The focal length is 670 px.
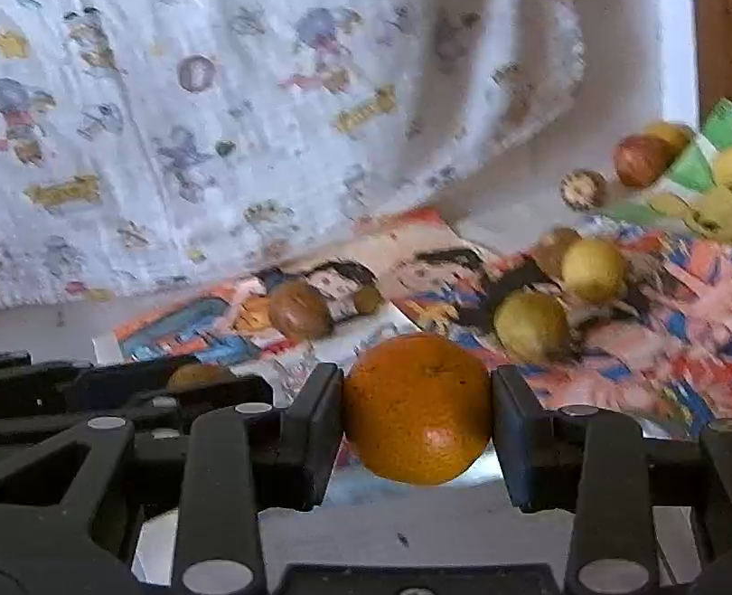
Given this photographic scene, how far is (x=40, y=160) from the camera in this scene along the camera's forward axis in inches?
22.57

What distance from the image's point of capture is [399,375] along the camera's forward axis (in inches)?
5.06

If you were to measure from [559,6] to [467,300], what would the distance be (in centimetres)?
35.2

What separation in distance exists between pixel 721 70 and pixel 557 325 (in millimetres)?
456

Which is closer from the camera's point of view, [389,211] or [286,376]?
[286,376]

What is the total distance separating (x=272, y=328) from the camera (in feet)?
2.100

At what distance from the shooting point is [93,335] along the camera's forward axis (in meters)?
0.674

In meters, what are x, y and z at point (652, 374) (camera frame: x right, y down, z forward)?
(0.210, 0.061, 0.470)

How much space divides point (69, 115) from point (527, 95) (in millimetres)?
482

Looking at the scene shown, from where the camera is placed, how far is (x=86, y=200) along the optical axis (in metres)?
0.601

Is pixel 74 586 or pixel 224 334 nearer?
pixel 74 586

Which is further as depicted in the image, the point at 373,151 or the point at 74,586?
the point at 373,151

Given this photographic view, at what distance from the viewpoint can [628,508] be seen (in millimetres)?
70

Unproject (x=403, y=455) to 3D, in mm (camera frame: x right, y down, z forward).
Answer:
(7, 29, 124)

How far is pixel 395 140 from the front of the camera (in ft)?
2.218

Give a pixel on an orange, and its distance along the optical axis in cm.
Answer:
(418,410), 12.4 cm

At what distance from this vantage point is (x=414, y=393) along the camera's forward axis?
12.6cm

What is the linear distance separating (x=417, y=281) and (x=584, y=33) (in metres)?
0.370
